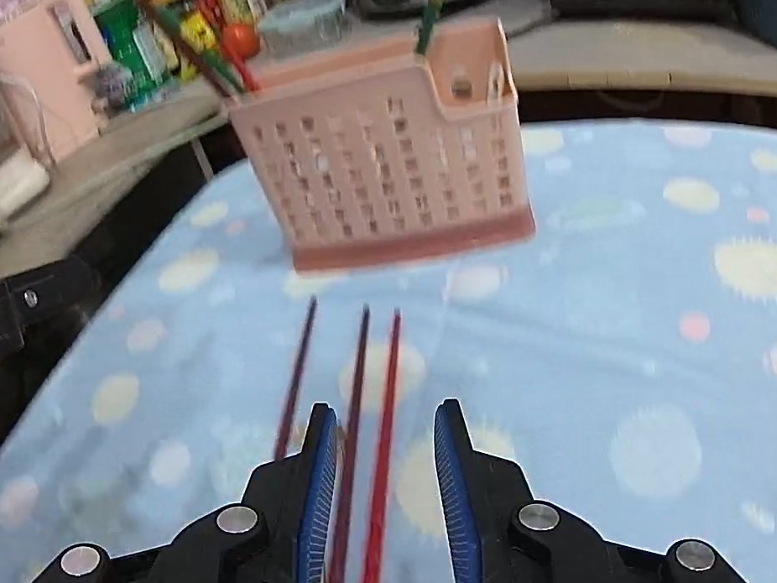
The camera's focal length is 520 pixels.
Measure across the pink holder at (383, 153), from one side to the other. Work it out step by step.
Physical span ≈ 16.2 cm
Edge pixels: (360, 43), (403, 261)
Span in pixels = √((403 - 360)² + (261 - 43)²) = 222 px
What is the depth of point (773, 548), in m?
0.162
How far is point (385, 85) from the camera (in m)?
0.293
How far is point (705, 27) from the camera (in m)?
0.570
